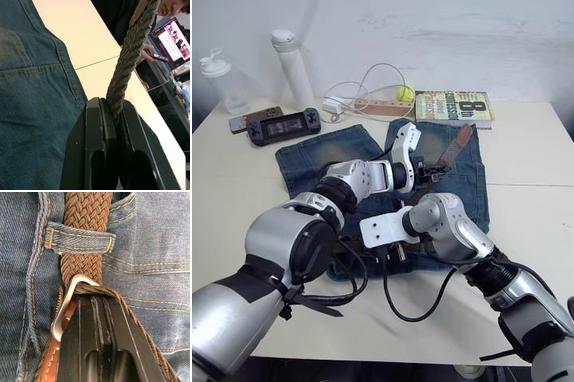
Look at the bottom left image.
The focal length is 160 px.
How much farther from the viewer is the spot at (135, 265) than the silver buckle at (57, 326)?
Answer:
37 millimeters
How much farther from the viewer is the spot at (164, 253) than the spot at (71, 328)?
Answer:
64 millimeters
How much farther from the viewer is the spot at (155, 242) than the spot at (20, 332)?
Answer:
38 millimeters
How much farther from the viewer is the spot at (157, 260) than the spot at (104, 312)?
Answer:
54 millimeters
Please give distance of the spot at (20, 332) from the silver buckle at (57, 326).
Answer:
24 millimeters
